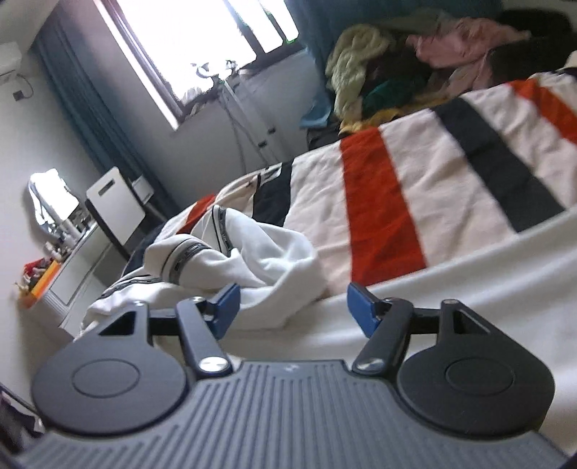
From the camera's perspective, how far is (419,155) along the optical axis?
16.52 inches

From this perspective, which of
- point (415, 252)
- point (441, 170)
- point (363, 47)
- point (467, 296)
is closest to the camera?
point (467, 296)

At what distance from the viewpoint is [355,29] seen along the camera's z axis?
43.30 inches

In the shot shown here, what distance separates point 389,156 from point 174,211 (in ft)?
6.007

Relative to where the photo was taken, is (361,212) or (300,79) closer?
(361,212)

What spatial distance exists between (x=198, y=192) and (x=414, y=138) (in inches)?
70.02

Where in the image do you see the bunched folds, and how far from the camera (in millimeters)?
(252, 260), 368 millimeters

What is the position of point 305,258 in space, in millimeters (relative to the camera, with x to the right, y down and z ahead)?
(15, 40, 340)

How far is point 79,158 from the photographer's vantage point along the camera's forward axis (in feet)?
5.391

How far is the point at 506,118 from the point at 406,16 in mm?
1259

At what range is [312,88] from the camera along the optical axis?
1.476m

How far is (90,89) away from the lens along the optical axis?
4.713ft

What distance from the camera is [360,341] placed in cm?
23.2

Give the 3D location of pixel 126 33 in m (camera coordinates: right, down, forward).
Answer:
(-1.262, -1.464, 1.328)

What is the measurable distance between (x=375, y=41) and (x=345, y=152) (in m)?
0.944

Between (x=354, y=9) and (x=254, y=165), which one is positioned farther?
(x=254, y=165)

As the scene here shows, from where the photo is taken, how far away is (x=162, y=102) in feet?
5.409

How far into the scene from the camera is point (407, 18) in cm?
98.7
